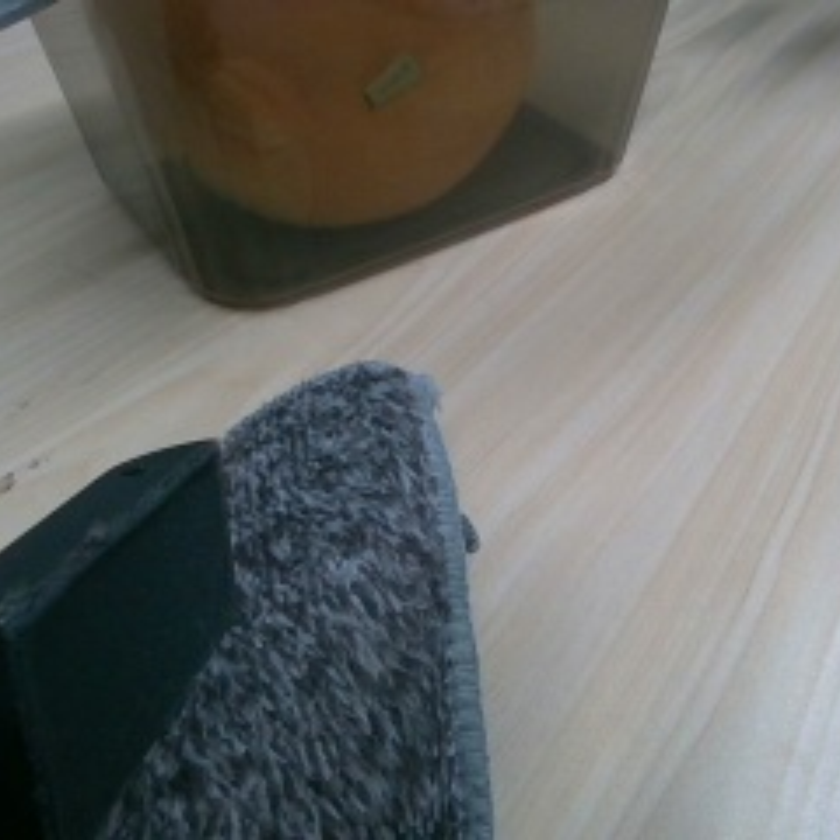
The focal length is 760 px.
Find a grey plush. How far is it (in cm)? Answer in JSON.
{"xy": [320, 743], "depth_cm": 11.6}
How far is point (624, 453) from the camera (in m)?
0.227
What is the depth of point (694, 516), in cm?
21.3
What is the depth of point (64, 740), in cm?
6.0
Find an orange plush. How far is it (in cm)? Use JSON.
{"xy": [330, 106], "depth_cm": 22.4}
